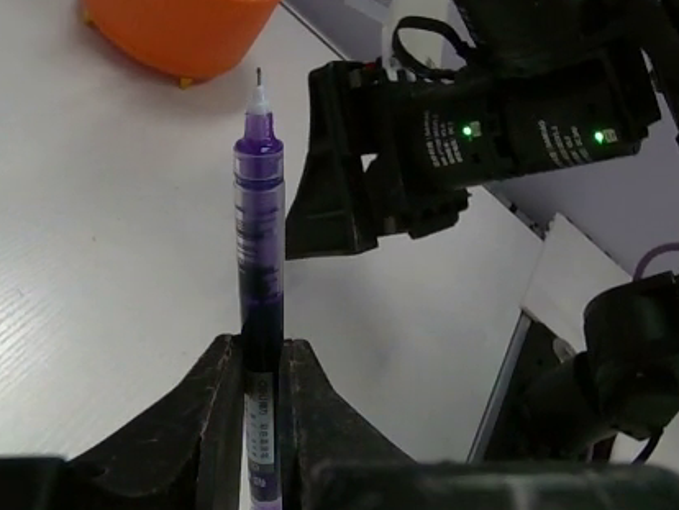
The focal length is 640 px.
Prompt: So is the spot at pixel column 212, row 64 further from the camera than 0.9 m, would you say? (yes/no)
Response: no

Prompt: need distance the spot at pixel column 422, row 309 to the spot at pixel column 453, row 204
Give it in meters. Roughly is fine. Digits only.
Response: 0.16

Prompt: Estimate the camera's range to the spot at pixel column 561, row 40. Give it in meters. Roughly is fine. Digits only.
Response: 0.27

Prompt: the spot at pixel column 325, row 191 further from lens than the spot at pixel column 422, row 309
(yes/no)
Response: no

